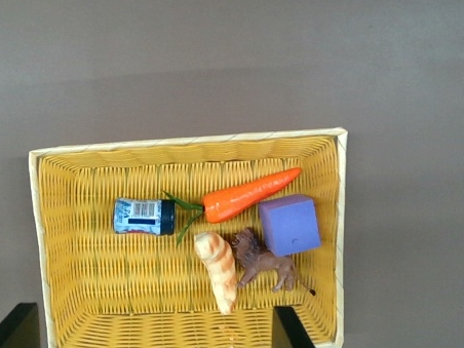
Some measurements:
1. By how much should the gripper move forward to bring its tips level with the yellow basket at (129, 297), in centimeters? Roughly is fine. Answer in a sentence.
Ignoring sideways offset, the yellow basket at (129, 297) is ahead of the fingertips along the approach axis by 38 centimeters.
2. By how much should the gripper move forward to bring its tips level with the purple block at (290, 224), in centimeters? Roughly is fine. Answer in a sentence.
Ignoring sideways offset, the purple block at (290, 224) is ahead of the fingertips along the approach axis by 32 centimeters.
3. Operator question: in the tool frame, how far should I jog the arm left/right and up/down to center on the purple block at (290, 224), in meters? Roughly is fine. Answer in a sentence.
The in-plane displacement from the gripper axis to the purple block at (290, 224) amounts to 0.14 meters right and 0.04 meters down.
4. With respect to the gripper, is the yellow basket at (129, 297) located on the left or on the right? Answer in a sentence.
Aligning the TCP with the yellow basket at (129, 297) requires a shift to the left.
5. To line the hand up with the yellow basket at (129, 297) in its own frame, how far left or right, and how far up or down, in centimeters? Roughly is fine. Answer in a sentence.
The sideways and vertical offset from the gripper's axis to the yellow basket at (129, 297) is 6 centimeters left and 16 centimeters down.
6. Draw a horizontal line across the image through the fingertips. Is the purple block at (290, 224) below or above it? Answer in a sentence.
The purple block at (290, 224) appears above the fingertips in the image.
